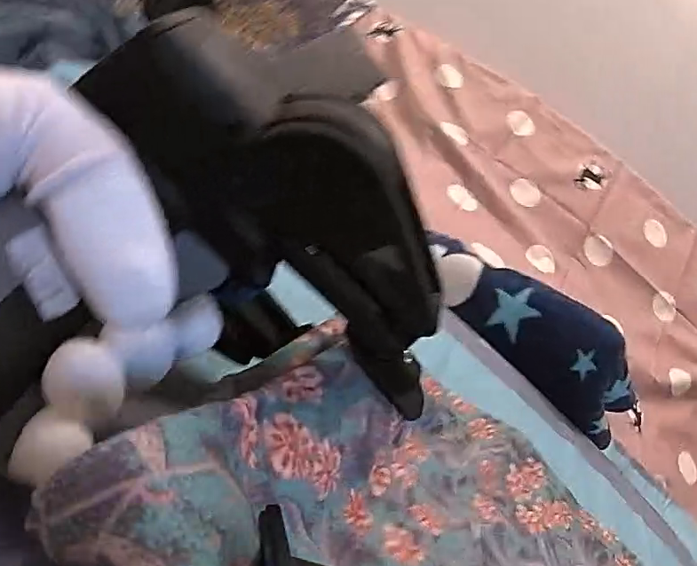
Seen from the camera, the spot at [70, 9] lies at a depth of 27.8in.
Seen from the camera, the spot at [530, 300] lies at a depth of 20.3in.
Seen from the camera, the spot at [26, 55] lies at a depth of 25.6in.
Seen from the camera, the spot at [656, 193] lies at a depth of 47.0in.
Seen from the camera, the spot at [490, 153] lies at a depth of 46.2in.
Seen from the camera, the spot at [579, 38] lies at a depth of 49.1in.
